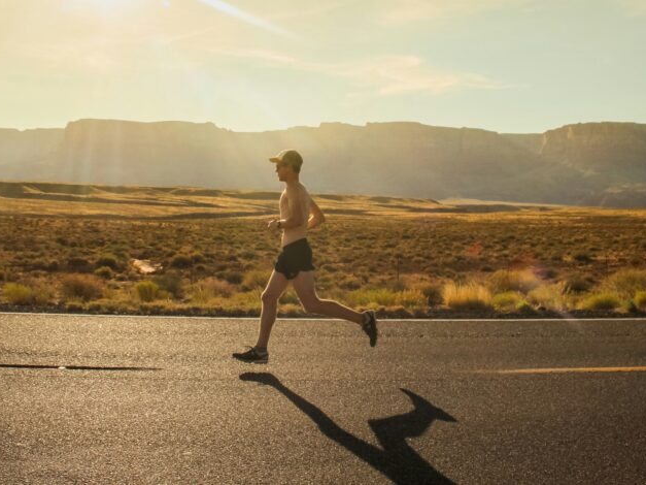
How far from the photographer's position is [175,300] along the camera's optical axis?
42.5 feet

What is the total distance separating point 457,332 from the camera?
774 cm

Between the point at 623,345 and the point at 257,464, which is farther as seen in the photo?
the point at 623,345

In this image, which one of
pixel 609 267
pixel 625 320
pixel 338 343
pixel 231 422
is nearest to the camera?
pixel 231 422

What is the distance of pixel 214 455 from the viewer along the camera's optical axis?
12.8 ft

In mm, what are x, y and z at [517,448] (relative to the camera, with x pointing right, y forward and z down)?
(1030, 4157, 1090)

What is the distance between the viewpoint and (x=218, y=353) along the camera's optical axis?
6478 millimetres

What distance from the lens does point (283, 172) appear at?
621 cm

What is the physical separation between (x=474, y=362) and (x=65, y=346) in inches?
136

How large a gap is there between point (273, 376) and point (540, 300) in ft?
21.7

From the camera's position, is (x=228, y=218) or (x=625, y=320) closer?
(x=625, y=320)

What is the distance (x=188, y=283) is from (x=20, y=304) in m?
7.54

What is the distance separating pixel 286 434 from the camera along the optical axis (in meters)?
4.28

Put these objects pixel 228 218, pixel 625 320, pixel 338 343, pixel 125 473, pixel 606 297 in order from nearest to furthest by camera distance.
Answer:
pixel 125 473 → pixel 338 343 → pixel 625 320 → pixel 606 297 → pixel 228 218

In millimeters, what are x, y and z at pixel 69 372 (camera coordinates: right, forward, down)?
(-1871, 5638, 955)

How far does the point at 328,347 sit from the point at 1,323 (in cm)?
336

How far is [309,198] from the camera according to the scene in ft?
20.6

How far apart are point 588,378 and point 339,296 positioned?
26.0 ft

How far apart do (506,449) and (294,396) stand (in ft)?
4.98

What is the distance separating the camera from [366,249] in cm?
3428

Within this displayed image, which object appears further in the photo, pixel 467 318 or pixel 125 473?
pixel 467 318

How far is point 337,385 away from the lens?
5.45m

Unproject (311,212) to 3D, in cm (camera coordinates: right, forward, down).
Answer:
(-10, 641, -25)
